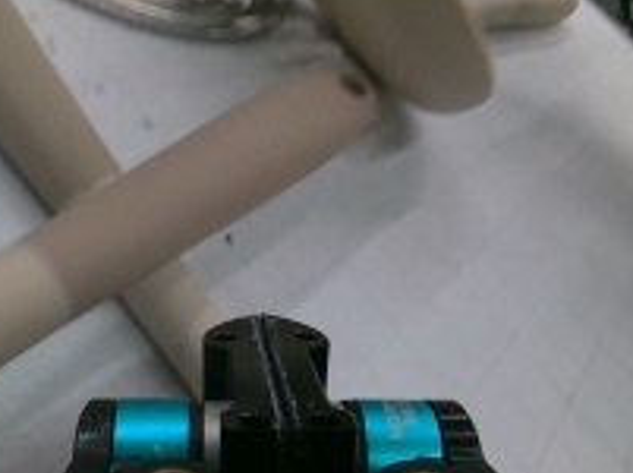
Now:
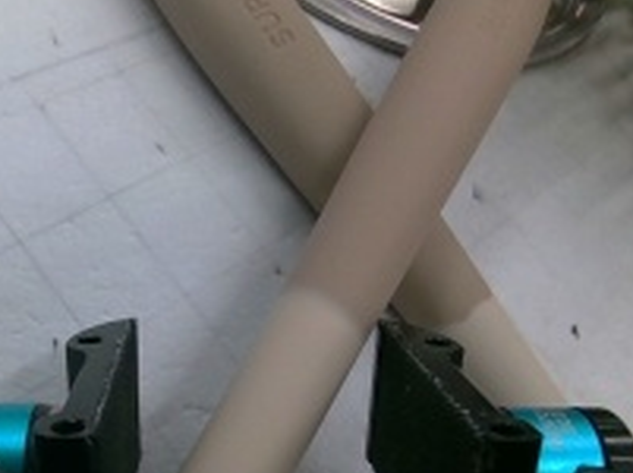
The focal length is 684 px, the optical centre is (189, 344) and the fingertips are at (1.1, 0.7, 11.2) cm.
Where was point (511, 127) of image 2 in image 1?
[192, 81]
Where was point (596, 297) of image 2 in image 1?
[255, 220]
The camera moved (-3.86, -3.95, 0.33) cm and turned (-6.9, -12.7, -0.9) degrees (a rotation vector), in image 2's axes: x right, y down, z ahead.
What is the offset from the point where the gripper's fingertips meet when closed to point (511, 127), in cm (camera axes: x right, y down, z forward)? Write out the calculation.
Match in image 1: (192, 81)
Lens distortion: small
With the camera's turn undone = (192, 81) rotated by (6.9, 12.7, 0.9) degrees = (356, -27)
Shift in x = 356 - 511 = -155 px
Pixels from centre = 356 - 189 = 167 px
Depth = (focal length × move right - pixels from centre × move ahead) / shift = (684 × (-3.86) - 167 × 0.33) / (-155) = (-2640.24 - 55.11) / (-155) = -2695.35 / (-155) = 17.4 cm
Right of the camera = (x - centre x) × depth / focal length = (511 - 189) × 17.4 / 684 = 8.2 cm
Down from the camera = (y - centre y) × depth / focal length = (127 - 344) × 17.4 / 684 = -5.5 cm
Offset = (right, down, depth) - fingertips = (8.2, -5.5, 17.4) - (1.1, 0.7, 11.2) = (7.1, -6.2, 6.2) cm
Is that point where the fingertips would close? no
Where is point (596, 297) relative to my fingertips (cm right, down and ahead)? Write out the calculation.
Match in image 1: (255, 220)
Lens distortion: small
With the camera's turn undone = (255, 220) rotated by (6.9, 12.7, 0.9) degrees = (422, 126)
Shift in x = 422 - 596 = -174 px
Pixels from centre = 422 - 189 = 233 px
Depth = (focal length × move right - pixels from centre × move ahead) / shift = (684 × (-3.86) - 233 × 0.33) / (-174) = (-2640.24 - 76.89) / (-174) = -2717.13 / (-174) = 15.6 cm
Right of the camera = (x - centre x) × depth / focal length = (596 - 189) × 15.6 / 684 = 9.3 cm
Down from the camera = (y - centre y) × depth / focal length = (297 - 344) × 15.6 / 684 = -1.1 cm
Offset = (right, down, depth) - fingertips = (9.3, -1.1, 15.6) - (1.1, 0.7, 11.2) = (8.2, -1.8, 4.4) cm
Is that point where the fingertips would close? no
